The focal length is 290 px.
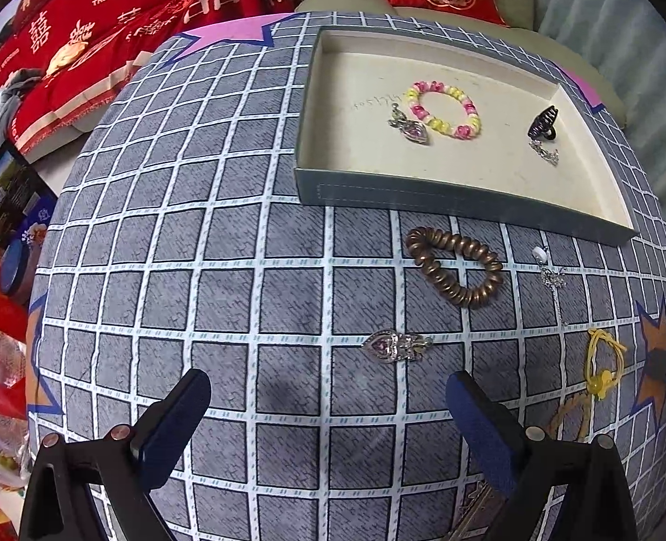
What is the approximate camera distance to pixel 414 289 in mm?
154

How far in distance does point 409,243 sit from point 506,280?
71 millimetres

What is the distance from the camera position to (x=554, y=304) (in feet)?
0.500

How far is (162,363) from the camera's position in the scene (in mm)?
139

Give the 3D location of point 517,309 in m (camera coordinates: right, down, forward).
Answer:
(0.115, 0.022, 0.150)

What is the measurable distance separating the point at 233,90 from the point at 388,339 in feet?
0.828

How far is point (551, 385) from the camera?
13.3cm

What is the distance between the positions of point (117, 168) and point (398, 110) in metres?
0.244

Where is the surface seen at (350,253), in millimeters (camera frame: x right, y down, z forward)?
(10, -10, 162)

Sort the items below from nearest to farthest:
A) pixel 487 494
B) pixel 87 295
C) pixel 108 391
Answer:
pixel 487 494
pixel 108 391
pixel 87 295

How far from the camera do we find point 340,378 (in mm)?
139

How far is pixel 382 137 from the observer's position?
19.0 cm

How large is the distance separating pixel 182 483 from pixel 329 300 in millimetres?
141

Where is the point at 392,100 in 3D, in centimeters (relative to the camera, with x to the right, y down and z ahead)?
(5.0, -14.3, 20.6)

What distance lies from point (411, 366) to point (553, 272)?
127 millimetres

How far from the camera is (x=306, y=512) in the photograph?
112 millimetres

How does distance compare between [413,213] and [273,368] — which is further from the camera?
[413,213]

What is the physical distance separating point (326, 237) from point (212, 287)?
0.072 meters

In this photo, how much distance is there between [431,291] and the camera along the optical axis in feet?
0.506

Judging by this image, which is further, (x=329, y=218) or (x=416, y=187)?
(x=329, y=218)

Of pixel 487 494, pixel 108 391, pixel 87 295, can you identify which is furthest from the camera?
pixel 87 295

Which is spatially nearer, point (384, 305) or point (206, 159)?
point (384, 305)

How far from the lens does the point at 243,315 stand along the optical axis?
0.149 meters
